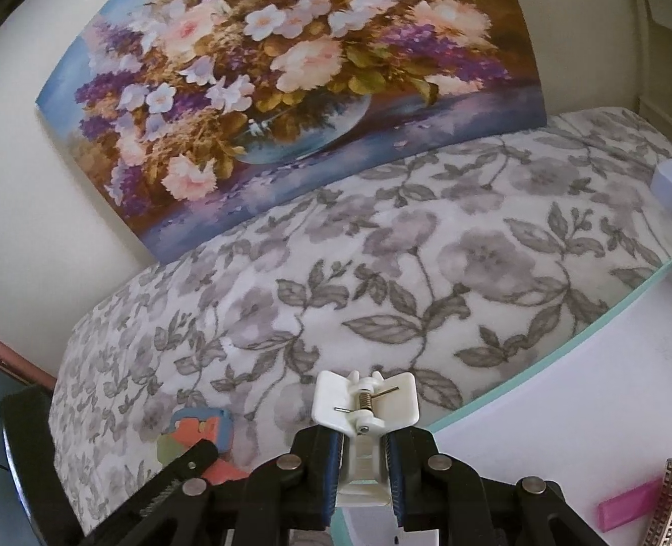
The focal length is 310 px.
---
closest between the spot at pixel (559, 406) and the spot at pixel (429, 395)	The spot at pixel (559, 406).
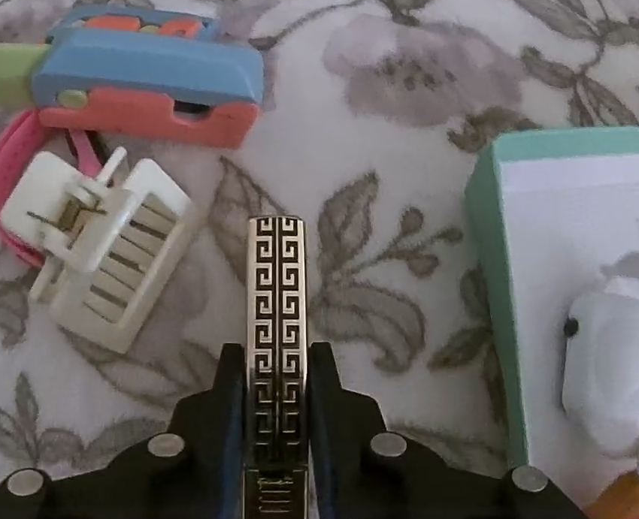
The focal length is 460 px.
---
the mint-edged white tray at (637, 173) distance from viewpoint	0.14 metres.
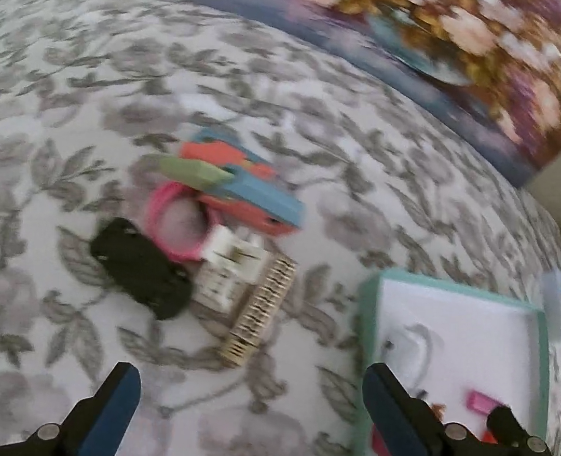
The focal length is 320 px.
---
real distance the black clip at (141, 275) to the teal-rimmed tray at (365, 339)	0.16 metres.
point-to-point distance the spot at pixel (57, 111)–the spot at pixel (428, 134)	0.43 metres.
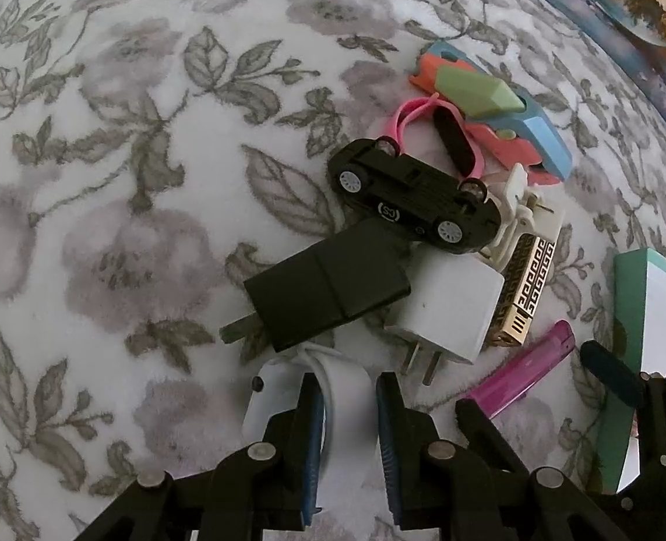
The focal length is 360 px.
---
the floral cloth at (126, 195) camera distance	0.14 metres.
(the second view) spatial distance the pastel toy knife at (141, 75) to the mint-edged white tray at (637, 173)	0.17 metres.
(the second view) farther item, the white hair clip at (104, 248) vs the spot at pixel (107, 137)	The spot at pixel (107, 137).
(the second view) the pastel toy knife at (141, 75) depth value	0.11 metres.
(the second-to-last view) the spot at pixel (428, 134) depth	0.39 metres.
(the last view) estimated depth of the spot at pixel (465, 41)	0.21 metres.
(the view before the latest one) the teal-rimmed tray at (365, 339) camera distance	0.22 metres.
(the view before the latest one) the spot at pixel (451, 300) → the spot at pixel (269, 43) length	0.36 metres.
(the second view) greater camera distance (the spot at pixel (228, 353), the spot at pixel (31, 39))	The spot at pixel (31, 39).
